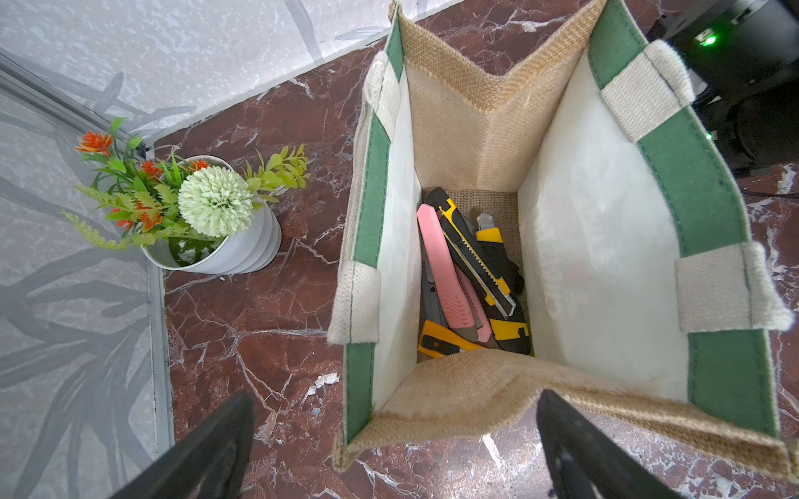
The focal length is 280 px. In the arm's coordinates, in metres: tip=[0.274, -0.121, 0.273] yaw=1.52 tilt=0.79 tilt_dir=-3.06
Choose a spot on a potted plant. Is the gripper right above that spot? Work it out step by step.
Potted plant: pixel (189, 210)
Where the gripper would land: (426, 361)
Offset right in the picture: about -0.205 m
Offset up in the picture: about 0.128 m
Picture right, in the arm's axes = (cos(yaw), sin(yaw)) = (cos(1.52), sin(1.52)) = (0.051, 0.999)
Picture up, in the arm's axes = (-sin(yaw), cos(yaw)) = (-0.999, 0.051)
Move = offset right * picture right + offset up * picture up = -0.205 * (0.051, 0.999) + 0.128 * (-0.999, 0.051) = (-0.138, -0.198) m
Goal = tip + move = (0.274, -0.121) + (-0.138, -0.198) = (0.136, -0.319) m
Length of the move = sqrt((-0.138)^2 + (-0.198)^2) = 0.241 m
Lined up (within 0.02 m)? 0.241 >= 0.02, so no
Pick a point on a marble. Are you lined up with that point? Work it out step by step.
Marble: pixel (245, 324)
Where the gripper would land: (426, 361)
Offset right in the picture: about -0.252 m
Offset up in the picture: about 0.042 m
Picture right, in the arm's axes = (cos(yaw), sin(yaw)) = (cos(1.52), sin(1.52)) = (0.051, 0.999)
Picture up, in the arm's axes = (-sin(yaw), cos(yaw)) = (-0.999, 0.051)
Move = offset right * picture right + offset up * picture up = -0.252 * (0.051, 0.999) + 0.042 * (-0.999, 0.051) = (-0.055, -0.250) m
Goal = tip + move = (0.274, -0.121) + (-0.055, -0.250) = (0.219, -0.371) m
Length of the move = sqrt((-0.055)^2 + (-0.250)^2) = 0.256 m
Lined up (within 0.02 m)? 0.256 >= 0.02, so no
